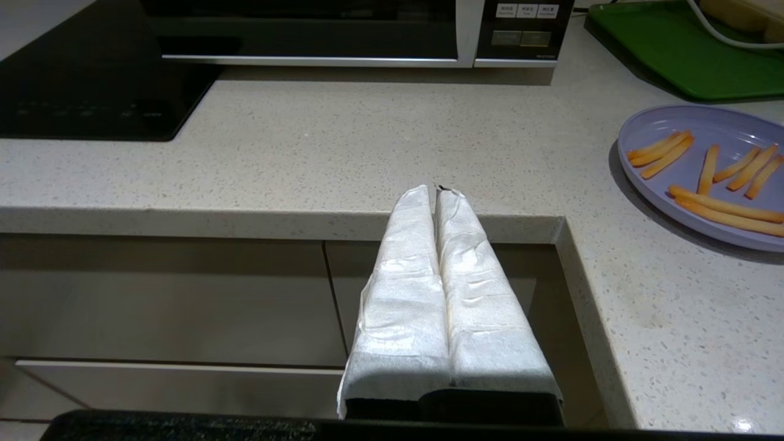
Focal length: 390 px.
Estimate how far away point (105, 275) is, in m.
0.455
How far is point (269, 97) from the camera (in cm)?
45.5
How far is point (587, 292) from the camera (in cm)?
28.6
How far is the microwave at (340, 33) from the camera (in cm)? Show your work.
Real size ~ 47.6 cm
Opposite edges: (154, 33), (564, 33)
Apparent size = 564 - 154 = 410 px
Depth = focal length * real size / apparent size = 390 * 47.6 / 410 = 45.3 cm
